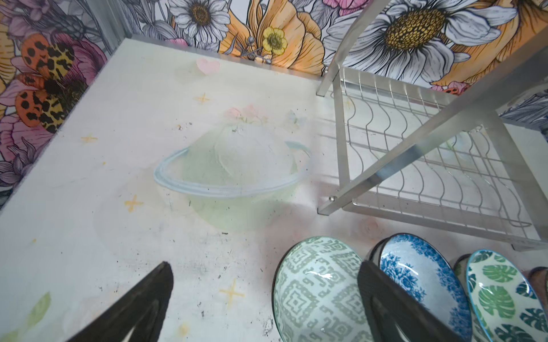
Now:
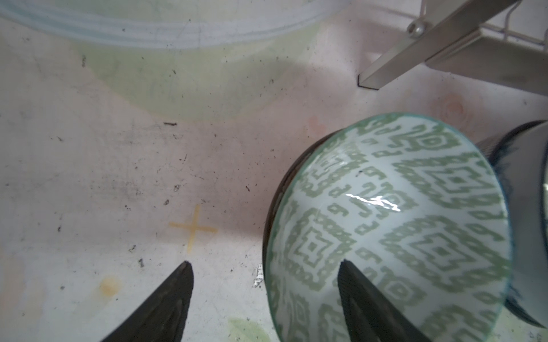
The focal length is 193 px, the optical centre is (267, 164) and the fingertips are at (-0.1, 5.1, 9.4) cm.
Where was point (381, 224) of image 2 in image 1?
[331, 290]
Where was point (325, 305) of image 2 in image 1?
[302, 335]
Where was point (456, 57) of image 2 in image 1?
[350, 210]
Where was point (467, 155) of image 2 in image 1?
[351, 253]
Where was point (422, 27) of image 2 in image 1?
[333, 198]
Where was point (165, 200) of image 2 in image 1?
[218, 275]
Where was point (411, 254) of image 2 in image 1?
[346, 307]
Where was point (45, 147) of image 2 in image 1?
[166, 244]
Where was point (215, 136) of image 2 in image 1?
[246, 240]
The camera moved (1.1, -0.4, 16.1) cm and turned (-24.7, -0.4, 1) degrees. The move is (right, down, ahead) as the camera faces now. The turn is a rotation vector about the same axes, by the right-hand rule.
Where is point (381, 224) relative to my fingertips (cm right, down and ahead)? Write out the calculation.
Match in image 1: (331, 290)
Lens distortion: small
With the camera's turn undone = (331, 290) rotated by (24.7, 0.4, -1) degrees = (324, 192)
Disparity in x = 324 - 381 = -57 px
Pixels from centre = 324 - 267 = 57 px
Depth = (focal length * move right - pixels from centre * move ahead) / disparity = (193 * 1.1 - 57 * 16.1) / (-57) = (212.3 - 917.7) / (-57) = -705.4 / (-57) = 12.4 cm
Right of the camera: about 7.4 cm
Down from the camera: about 3.6 cm
Offset = (right, down, depth) - fingertips = (7.4, 3.6, 12.4) - (-0.1, 5.1, 9.4) = (7.5, -1.5, 3.0) cm
Between the fingers? no
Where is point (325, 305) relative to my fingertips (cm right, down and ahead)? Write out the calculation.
Match in image 1: (302, 335)
Lens distortion: small, but non-square pixels can throw off triangulation
Depth by eye: about 11.2 cm
Right of the camera: about 3.4 cm
Down from the camera: about 7.7 cm
Offset = (right, down, depth) - fingertips = (3.4, 7.7, 11.2) - (-0.1, 5.1, 9.4) = (3.5, 2.6, 1.8) cm
Between the fingers? no
